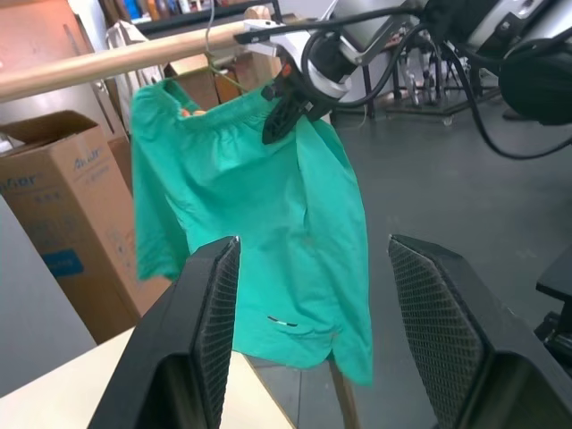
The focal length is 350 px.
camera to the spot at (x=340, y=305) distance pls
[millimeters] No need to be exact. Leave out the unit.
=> 371
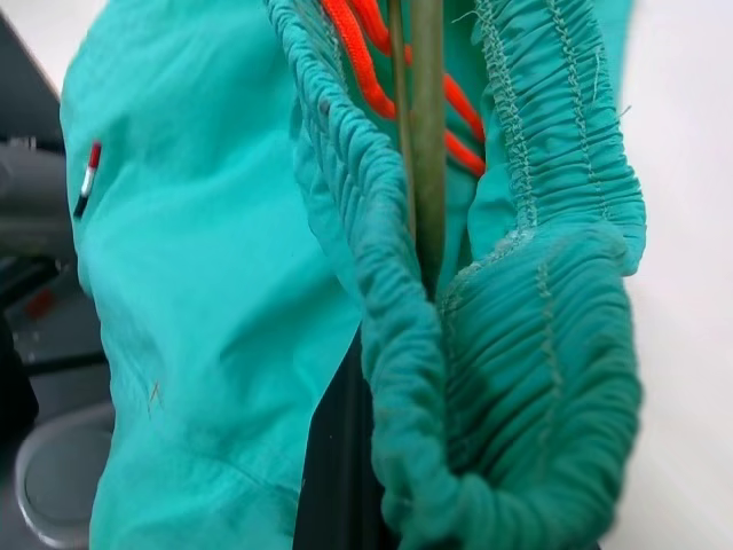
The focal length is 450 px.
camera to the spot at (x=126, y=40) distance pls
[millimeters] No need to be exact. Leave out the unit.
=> 170
